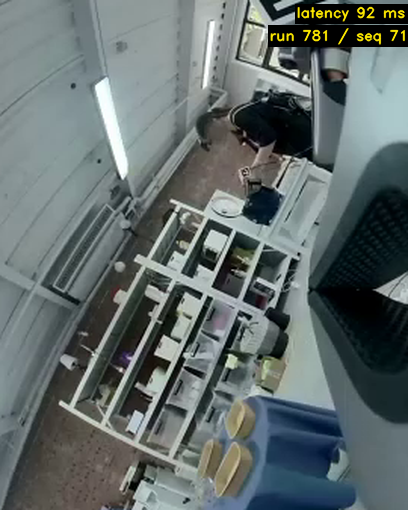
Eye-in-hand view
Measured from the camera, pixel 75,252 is 8 feet away.
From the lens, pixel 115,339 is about 9 feet away.
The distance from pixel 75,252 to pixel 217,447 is 8 feet.
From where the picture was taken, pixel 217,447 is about 2 feet away.
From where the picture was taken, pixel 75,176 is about 8 feet away.
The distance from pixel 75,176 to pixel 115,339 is 7 feet.
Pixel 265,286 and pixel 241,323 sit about 2 feet from each other.
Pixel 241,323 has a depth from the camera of 9 feet.
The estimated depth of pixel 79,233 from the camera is 9 feet.
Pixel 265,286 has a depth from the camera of 9 feet.
